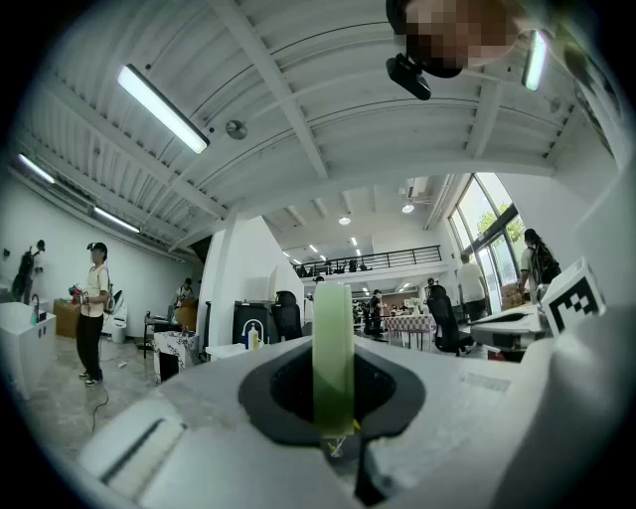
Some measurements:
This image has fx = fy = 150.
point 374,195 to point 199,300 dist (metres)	7.02
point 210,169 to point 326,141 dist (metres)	1.54
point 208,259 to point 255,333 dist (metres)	1.88
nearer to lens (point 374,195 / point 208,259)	point 208,259
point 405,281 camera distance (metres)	6.63
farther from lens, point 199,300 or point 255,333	point 199,300
